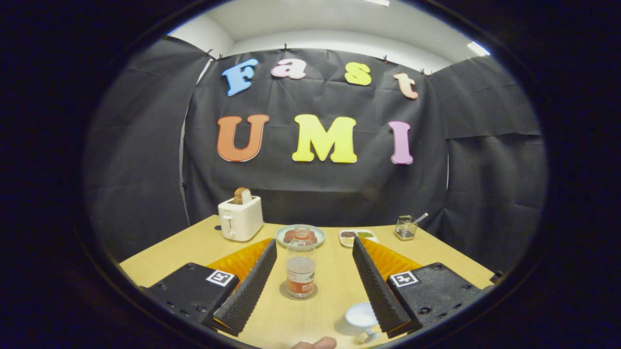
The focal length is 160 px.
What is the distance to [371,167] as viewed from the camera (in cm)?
83.5

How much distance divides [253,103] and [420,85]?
1.263m

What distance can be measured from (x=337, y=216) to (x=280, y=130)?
62.4cm

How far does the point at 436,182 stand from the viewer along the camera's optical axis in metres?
0.851

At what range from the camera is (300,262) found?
0.253m

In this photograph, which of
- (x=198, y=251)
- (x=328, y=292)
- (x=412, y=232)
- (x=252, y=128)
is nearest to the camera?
(x=328, y=292)

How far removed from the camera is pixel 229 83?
0.764 metres

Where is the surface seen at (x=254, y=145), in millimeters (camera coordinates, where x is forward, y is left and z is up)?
(803, 324, 222)

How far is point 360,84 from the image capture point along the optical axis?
0.815 metres

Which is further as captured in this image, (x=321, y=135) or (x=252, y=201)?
(x=321, y=135)

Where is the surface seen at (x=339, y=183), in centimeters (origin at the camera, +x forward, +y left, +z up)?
(83.0, -13.3, -2.0)

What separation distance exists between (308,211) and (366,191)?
1.098 feet

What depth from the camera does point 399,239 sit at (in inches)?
22.82

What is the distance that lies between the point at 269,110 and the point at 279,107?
0.059 metres

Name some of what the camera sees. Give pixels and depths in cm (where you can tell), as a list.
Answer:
- toaster [240, 218]: 51.6 cm
- small dish [347, 240]: 57.9 cm
- plate [281, 235]: 60.1 cm
- wooden table [439, 252]: 41.2 cm
- white cup [361, 317]
- wire holder [405, 228]

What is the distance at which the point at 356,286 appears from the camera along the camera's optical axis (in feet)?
1.033

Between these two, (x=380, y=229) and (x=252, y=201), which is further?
(x=380, y=229)

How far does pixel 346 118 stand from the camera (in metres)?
0.829
